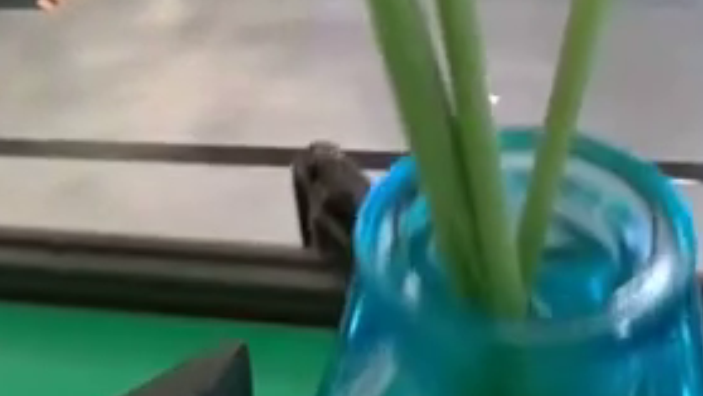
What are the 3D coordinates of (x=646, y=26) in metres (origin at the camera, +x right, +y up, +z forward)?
(0.847, 0.489, 2.298)

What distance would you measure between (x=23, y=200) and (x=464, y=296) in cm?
174.7

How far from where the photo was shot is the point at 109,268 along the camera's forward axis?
0.310 m

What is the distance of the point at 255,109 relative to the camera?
1941 mm

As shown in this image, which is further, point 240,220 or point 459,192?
point 240,220

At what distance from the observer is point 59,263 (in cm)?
31.5

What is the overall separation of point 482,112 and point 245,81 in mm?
1980

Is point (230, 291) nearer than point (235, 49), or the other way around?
point (230, 291)

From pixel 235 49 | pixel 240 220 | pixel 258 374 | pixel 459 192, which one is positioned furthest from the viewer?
pixel 235 49

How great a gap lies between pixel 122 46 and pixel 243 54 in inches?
13.71

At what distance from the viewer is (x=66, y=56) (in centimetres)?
222.8

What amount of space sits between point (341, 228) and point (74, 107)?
6.089 feet

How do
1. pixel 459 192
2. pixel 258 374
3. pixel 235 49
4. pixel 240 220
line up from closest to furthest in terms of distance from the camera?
pixel 459 192
pixel 258 374
pixel 240 220
pixel 235 49

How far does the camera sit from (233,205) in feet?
5.427

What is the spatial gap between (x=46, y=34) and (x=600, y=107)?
1.524 meters

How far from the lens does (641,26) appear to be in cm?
230.0

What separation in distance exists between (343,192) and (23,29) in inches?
92.28

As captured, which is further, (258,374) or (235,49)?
(235,49)

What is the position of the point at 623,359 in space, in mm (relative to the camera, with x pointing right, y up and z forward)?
(36, -21, 103)

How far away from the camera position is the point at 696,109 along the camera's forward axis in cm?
195.1

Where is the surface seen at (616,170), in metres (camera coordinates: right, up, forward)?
(0.041, 0.004, 0.122)

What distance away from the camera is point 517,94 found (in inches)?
78.00

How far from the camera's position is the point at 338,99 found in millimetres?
1945
